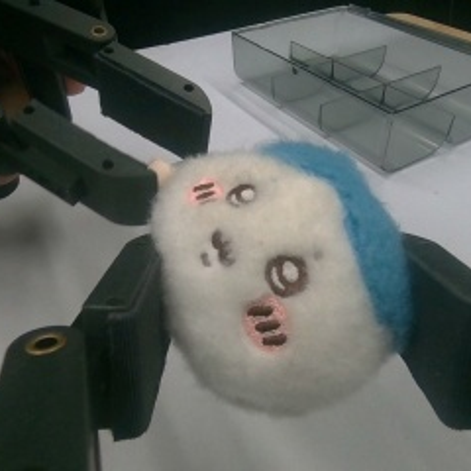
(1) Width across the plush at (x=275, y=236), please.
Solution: About 1.7 in
